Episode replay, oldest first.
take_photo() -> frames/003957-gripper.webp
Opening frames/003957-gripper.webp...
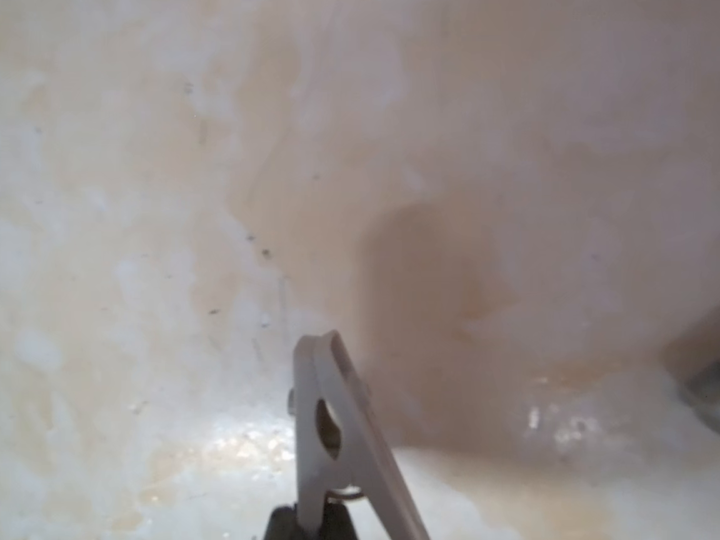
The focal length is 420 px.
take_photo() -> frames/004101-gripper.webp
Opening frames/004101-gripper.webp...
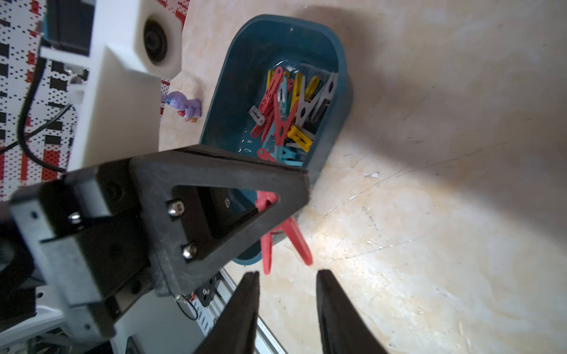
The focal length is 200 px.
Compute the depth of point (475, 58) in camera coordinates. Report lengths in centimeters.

16.3

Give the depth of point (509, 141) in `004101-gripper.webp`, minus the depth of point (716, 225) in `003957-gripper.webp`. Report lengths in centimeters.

5.6

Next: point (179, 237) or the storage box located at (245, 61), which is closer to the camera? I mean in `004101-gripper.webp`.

point (179, 237)

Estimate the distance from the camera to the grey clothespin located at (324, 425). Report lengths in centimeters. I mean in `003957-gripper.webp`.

8.1

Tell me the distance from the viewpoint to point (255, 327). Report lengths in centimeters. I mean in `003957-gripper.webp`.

11.2

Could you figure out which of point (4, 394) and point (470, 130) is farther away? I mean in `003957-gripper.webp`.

point (4, 394)

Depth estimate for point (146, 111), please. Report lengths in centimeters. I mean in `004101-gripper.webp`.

11.2

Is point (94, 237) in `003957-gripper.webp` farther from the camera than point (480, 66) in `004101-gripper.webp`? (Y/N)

N

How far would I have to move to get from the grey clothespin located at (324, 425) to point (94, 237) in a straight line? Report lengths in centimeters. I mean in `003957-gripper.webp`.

8.7

